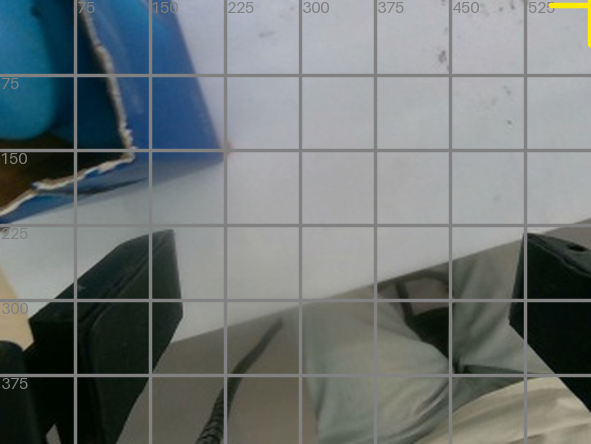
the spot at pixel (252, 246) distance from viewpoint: 346 mm
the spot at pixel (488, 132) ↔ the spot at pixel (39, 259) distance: 399 mm
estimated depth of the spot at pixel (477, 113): 321 mm
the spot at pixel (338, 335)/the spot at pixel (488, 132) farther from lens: the spot at pixel (338, 335)
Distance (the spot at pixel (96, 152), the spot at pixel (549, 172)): 348 mm
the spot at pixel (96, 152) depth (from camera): 270 mm
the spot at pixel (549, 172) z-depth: 326 mm
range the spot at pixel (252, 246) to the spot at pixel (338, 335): 214 mm
